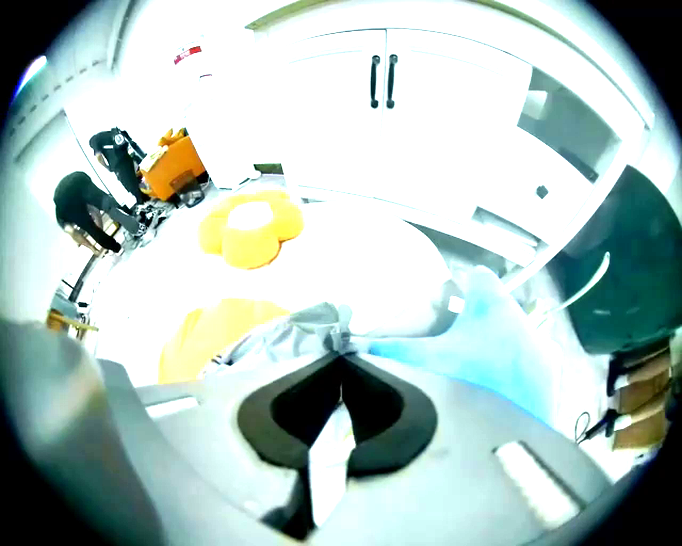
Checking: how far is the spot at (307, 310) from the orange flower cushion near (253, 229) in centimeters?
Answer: 25.6 cm
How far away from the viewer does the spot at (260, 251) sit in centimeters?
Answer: 35.6 cm
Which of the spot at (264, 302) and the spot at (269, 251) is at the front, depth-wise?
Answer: the spot at (264, 302)
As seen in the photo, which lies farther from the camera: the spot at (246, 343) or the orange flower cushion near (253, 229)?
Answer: the orange flower cushion near (253, 229)
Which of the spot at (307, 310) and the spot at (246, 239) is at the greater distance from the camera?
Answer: the spot at (246, 239)
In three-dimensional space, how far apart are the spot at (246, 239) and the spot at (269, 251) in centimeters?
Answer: 6.1 cm
